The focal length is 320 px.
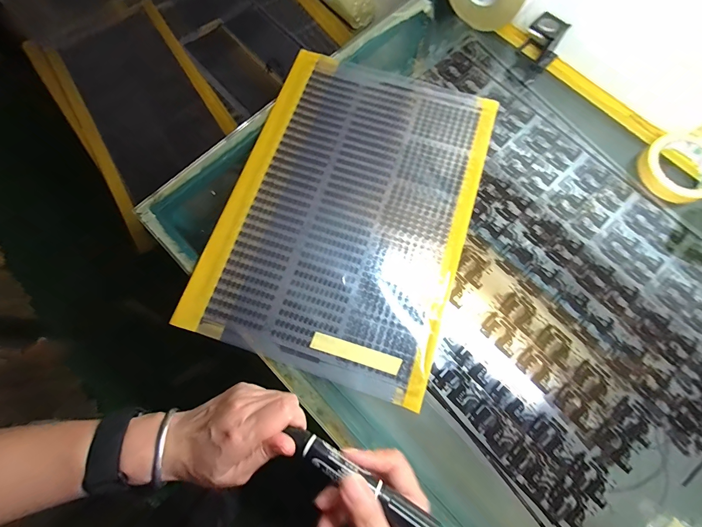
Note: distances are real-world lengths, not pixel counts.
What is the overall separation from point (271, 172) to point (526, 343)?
41.1 centimetres

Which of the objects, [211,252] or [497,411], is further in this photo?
[211,252]

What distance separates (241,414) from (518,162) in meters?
0.477

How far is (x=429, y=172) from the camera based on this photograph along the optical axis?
46.1 cm

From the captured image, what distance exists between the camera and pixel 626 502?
0.521m

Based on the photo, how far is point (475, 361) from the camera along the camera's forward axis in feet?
1.293

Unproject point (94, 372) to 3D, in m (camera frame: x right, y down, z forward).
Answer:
(-0.880, 0.374, 1.095)

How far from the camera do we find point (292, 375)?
0.397 metres

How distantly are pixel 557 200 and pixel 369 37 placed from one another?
0.396m

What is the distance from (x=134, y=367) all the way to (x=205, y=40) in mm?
1100

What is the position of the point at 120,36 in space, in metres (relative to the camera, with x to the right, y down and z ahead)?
(-0.614, -0.605, 0.851)

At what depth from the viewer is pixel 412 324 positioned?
40.5cm

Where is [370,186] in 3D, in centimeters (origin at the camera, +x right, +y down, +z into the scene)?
(2.8, -10.9, 45.5)

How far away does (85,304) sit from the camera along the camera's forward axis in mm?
1148

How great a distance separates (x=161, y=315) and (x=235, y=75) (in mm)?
930

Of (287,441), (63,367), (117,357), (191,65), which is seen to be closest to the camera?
(287,441)

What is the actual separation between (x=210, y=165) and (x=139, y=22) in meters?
0.714

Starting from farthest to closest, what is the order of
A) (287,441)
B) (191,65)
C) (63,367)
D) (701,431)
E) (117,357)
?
(117,357), (63,367), (191,65), (701,431), (287,441)

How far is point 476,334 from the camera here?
0.402m

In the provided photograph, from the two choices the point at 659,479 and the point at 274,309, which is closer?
the point at 274,309

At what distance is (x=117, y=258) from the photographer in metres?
1.284

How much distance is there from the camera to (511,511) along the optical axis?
0.559 m

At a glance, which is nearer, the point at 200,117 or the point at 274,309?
the point at 274,309
